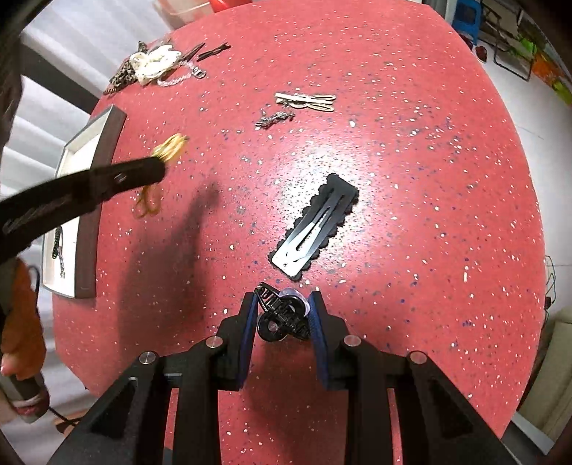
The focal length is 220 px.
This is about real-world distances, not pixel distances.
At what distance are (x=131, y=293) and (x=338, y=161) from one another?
23.9cm

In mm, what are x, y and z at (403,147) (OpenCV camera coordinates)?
(98, -71, 159)

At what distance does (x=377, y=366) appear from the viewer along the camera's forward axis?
5.7 centimetres

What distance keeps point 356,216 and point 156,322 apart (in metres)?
0.20

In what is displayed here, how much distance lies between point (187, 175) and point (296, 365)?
192 millimetres

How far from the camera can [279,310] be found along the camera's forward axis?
101 millimetres

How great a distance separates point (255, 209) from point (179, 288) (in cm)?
9.7

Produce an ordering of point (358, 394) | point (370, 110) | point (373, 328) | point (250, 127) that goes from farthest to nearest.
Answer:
point (250, 127), point (370, 110), point (373, 328), point (358, 394)

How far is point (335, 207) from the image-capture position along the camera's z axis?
15.5cm

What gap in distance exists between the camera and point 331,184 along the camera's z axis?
0.512ft

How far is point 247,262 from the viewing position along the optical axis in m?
0.17

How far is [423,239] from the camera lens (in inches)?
5.66

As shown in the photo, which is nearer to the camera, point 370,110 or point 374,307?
point 374,307

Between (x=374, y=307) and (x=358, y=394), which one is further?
(x=374, y=307)

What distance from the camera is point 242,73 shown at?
213 mm

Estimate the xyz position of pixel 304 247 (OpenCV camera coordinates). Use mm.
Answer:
(13, 11, 156)

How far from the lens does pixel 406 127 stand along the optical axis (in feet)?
0.53

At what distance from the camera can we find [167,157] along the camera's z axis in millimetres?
127

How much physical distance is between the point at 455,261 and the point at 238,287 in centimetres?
17.0

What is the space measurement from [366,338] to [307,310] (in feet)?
0.23

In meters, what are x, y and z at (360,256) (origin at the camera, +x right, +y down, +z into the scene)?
(0.052, 0.017, 0.152)

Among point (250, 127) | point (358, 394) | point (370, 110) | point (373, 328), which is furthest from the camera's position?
point (250, 127)
